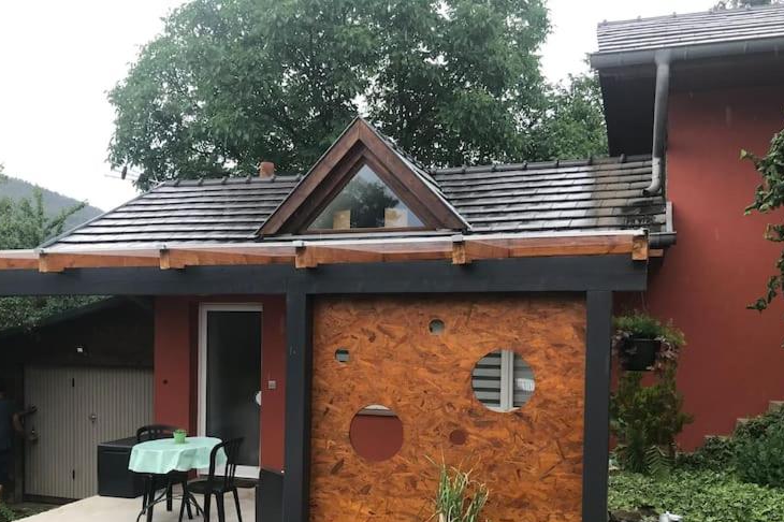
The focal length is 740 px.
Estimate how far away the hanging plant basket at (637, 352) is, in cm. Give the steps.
Opposite edges: (618, 351), (660, 351)
Real size ≈ 32.0 cm
Apparent size = 660 - 618 = 42 px
Depth = focal length · real size / apparent size = 740 · 32.0 / 42 = 563.8 cm
